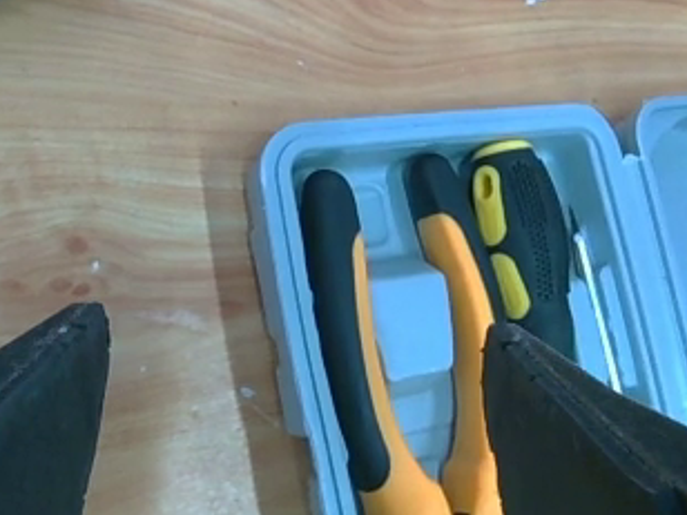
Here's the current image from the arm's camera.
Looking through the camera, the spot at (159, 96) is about 0.23 m away.
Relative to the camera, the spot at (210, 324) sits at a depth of 0.23 m.
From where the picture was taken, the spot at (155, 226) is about 0.23 m away.
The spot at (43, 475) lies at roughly 0.11 m from the camera.
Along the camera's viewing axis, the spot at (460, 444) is 0.23 m out.
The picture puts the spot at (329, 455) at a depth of 0.21 m.
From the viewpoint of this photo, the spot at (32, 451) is 0.11 m away.
